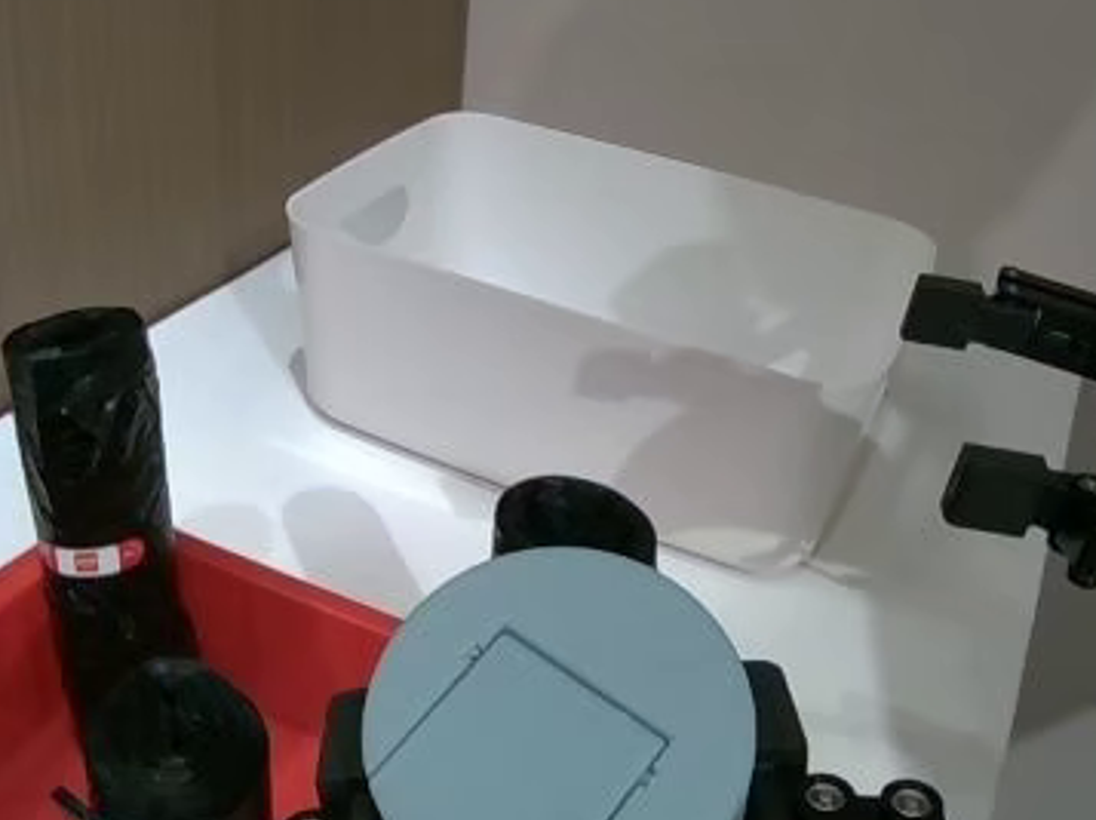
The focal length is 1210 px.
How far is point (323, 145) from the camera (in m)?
0.81
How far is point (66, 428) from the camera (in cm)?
37.3
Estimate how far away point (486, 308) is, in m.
0.54
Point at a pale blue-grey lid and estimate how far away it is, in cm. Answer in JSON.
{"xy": [551, 760], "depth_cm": 15.8}
